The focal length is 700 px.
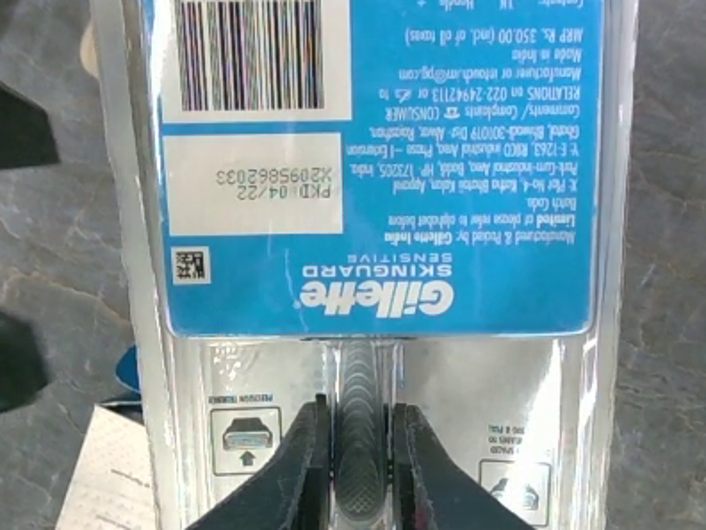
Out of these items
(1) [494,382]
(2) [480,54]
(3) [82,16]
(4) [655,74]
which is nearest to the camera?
(2) [480,54]

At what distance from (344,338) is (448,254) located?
0.025m

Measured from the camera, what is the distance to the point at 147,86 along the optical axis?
133 mm

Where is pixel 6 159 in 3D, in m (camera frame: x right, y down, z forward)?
(-0.082, -0.025, 0.169)

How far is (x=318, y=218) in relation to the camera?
12.9cm

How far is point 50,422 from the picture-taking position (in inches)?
13.71

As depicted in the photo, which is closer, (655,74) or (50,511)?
(655,74)

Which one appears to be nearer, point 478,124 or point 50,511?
point 478,124

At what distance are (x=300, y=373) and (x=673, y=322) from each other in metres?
0.200

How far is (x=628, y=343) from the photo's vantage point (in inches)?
11.46

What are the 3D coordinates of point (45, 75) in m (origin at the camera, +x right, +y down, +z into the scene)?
(-0.147, -0.090, 0.344)

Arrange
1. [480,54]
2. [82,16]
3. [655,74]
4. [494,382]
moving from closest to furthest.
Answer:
[480,54]
[494,382]
[655,74]
[82,16]

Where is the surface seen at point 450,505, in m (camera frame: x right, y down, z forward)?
(0.012, 0.031, 0.087)

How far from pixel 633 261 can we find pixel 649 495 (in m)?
0.101

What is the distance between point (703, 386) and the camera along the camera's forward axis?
11.22 inches

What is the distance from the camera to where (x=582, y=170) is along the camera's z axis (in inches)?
4.93

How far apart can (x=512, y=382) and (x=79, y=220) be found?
0.262 metres

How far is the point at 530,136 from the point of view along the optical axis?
125 mm

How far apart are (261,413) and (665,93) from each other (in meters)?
0.225

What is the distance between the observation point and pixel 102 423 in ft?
1.000

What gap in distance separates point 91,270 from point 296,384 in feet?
0.733

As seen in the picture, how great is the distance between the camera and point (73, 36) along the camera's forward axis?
340 millimetres

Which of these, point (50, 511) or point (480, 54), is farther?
point (50, 511)
